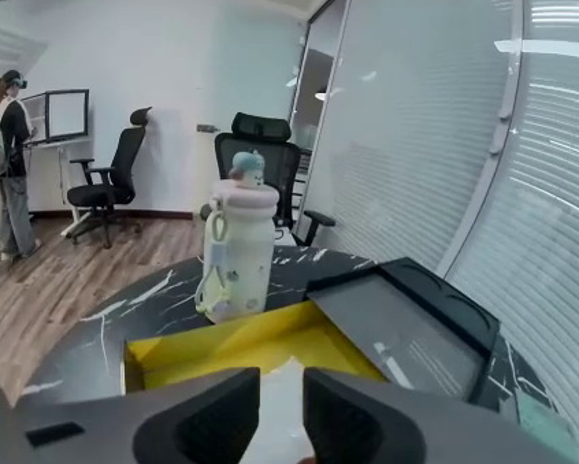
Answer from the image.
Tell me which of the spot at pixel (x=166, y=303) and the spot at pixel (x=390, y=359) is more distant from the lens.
spot at pixel (x=166, y=303)

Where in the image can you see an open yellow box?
(x=233, y=349)

